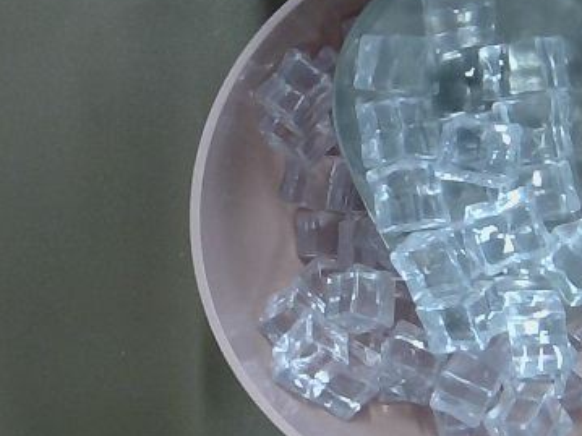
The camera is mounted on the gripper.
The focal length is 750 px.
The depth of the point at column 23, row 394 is 34.2cm.
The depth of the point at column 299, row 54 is 28.7cm.
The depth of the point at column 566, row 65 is 27.2cm.
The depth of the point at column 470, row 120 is 26.6cm.
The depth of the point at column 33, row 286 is 34.5cm.
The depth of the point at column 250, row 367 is 26.1cm.
